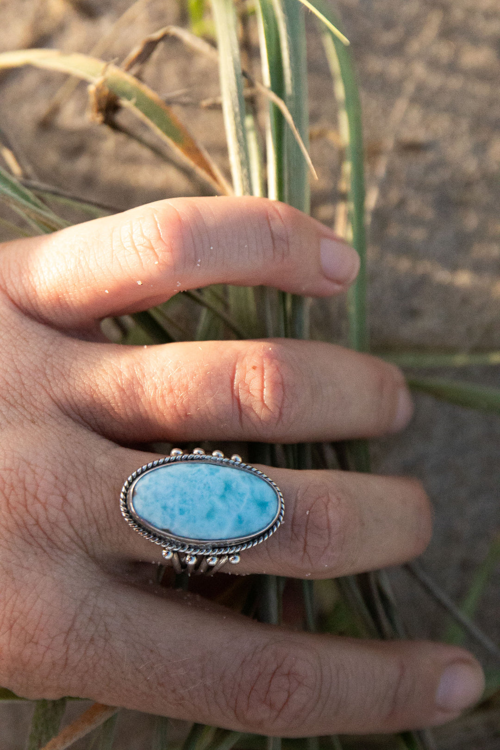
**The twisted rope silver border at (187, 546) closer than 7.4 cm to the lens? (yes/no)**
No

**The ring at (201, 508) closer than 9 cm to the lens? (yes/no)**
No

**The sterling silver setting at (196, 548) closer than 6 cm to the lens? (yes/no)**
No

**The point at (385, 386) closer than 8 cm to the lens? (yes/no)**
No

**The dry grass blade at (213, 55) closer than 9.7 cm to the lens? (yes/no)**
No

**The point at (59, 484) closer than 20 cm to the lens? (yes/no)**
Yes

